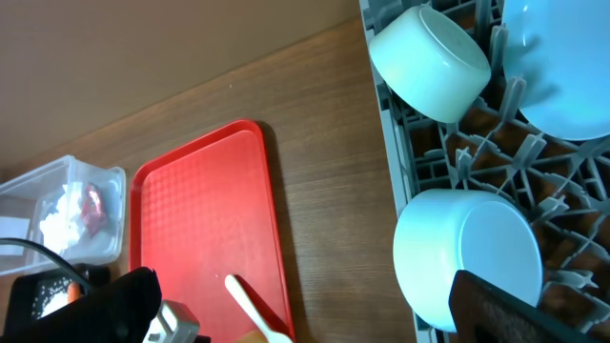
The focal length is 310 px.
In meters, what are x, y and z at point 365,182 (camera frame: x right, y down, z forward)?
(0.079, 0.015, 0.386)

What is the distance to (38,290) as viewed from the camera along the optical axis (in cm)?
65.2

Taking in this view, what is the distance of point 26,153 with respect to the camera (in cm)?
78.2

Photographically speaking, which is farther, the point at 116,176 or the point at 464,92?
the point at 116,176

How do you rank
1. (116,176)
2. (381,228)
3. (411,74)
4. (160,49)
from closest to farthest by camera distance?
(411,74) < (381,228) < (160,49) < (116,176)

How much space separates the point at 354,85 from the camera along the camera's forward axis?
427 mm

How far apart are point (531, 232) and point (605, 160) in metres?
0.116

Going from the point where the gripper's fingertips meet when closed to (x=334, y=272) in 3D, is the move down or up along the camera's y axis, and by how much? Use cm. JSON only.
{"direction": "down", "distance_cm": 9.0}

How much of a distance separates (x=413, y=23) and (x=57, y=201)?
786 millimetres

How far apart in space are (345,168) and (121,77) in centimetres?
43.0

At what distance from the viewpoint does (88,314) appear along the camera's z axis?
0.065 m

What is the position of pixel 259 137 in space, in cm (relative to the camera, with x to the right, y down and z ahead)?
(-6.3, -4.9, 46.6)

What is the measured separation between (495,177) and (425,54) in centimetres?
15.1

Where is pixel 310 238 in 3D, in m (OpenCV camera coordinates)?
(0.011, 0.088, 0.401)

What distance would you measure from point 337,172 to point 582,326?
27.2cm

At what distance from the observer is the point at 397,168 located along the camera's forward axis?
0.888ft

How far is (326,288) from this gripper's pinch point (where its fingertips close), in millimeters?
303

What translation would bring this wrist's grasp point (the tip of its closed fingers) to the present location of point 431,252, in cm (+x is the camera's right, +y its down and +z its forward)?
(9.2, 2.3, 12.3)

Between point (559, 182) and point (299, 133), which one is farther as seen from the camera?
point (299, 133)

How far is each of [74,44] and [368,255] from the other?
518 mm

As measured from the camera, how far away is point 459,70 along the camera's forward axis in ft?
0.826

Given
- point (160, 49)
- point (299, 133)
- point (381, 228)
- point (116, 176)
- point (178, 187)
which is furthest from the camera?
point (116, 176)

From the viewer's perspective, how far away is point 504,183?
0.301m

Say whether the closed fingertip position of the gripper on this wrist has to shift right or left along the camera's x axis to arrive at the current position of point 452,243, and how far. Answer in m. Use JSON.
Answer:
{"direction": "right", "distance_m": 0.102}

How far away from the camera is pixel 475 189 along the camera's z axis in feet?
1.039

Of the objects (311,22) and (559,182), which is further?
(311,22)

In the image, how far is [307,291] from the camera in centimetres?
38.6
